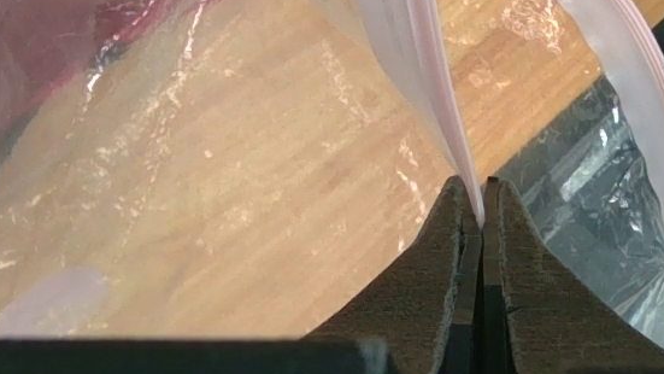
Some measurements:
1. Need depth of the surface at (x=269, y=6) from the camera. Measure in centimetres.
34.5 cm
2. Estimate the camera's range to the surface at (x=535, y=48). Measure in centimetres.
43.3 cm
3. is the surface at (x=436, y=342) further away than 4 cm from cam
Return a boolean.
true
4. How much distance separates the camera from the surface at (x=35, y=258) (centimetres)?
32.7 cm
